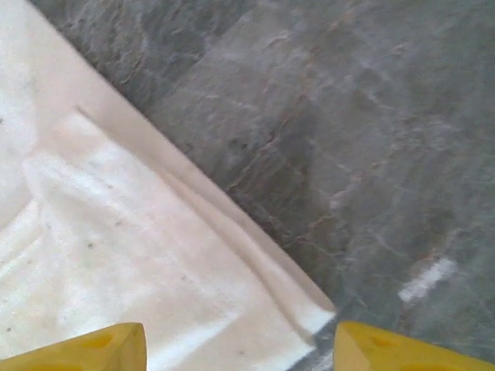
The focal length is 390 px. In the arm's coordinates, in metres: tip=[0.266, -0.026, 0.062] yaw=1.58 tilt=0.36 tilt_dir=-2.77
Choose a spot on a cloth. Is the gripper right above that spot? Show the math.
Cloth: at (70, 224)
Spot straight below the gripper: (257, 277)
Offset right in the image ~ -0.072 m
Offset up in the image ~ 0.018 m
Image right, in the arm's axes = (cos(yaw), sin(yaw)) = (cos(1.58), sin(1.58)) = (-0.009, 1.000)
Image up, in the arm's axes = (-sin(yaw), cos(yaw)) = (-1.000, -0.009)
Move = offset right * image right + offset up * image up = -0.072 * (-0.009, 1.000) + 0.018 * (-1.000, -0.009) = (-0.017, -0.072) m
Target = tip + move = (0.266, -0.026) + (-0.017, -0.072) = (0.249, -0.098) m
Length of the move = sqrt((-0.017)**2 + (-0.072)**2) = 0.074 m
Lined up (within 0.02 m)? 0.074 >= 0.02, so no
